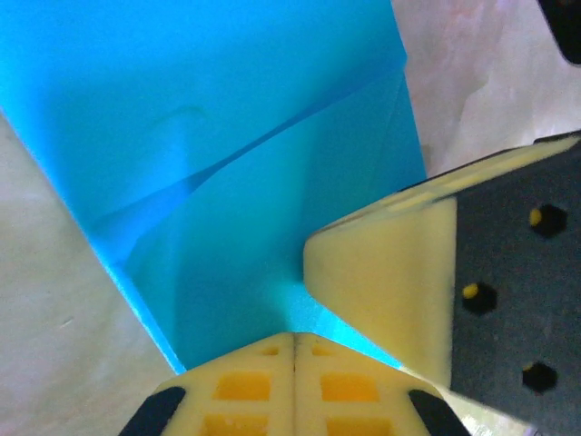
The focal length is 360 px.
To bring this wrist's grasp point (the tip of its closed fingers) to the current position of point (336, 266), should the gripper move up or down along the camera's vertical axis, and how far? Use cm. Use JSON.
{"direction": "up", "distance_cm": 1.9}

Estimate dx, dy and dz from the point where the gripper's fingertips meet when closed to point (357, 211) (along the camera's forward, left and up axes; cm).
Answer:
(0.5, -1.8, 3.2)

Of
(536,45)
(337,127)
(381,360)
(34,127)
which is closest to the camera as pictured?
(34,127)

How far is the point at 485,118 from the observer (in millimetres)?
145

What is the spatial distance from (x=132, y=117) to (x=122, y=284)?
0.03 metres

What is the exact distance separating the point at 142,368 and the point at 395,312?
52 millimetres

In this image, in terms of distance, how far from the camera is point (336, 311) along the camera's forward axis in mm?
84

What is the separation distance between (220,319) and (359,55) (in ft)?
0.25

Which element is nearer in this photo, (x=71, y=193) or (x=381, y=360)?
(x=71, y=193)

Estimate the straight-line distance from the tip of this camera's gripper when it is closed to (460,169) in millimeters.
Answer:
63

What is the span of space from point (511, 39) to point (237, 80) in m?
0.14

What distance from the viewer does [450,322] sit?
64mm

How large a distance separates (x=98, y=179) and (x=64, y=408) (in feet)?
0.14

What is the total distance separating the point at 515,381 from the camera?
0.207ft

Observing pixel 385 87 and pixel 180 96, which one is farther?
pixel 385 87

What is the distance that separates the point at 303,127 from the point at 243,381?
0.194 feet

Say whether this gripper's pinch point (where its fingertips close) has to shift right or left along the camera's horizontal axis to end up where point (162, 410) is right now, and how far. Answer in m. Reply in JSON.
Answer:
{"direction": "left", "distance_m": 0.022}

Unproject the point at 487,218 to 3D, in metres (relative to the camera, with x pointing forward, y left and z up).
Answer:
(0.061, -0.034, 0.000)

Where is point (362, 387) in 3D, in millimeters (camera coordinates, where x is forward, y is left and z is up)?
(71, -14, -34)

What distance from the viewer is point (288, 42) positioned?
8.3 cm

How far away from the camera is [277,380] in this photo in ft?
0.22

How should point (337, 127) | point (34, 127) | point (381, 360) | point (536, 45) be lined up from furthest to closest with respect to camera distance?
point (536, 45), point (381, 360), point (337, 127), point (34, 127)

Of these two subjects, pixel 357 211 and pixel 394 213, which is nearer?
pixel 394 213

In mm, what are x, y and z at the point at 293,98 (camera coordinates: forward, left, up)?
(86, -1, 29)

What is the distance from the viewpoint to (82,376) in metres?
0.07

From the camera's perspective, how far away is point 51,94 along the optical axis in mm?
57

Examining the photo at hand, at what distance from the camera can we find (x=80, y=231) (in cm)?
6.2
